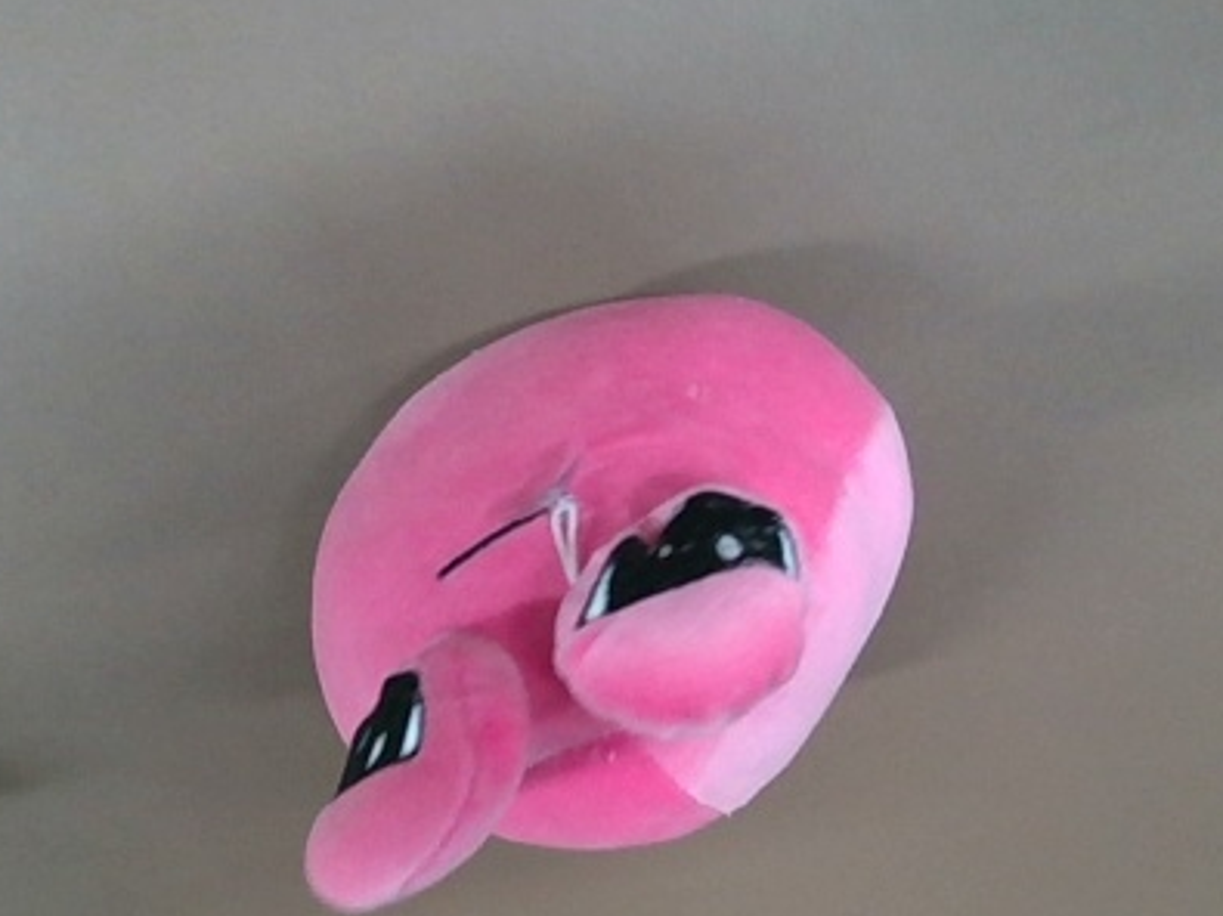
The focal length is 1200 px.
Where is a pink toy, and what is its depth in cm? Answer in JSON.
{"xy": [608, 564], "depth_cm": 25.6}
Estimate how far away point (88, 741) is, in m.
0.481
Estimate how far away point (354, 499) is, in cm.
35.1
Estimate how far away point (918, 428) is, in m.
0.402
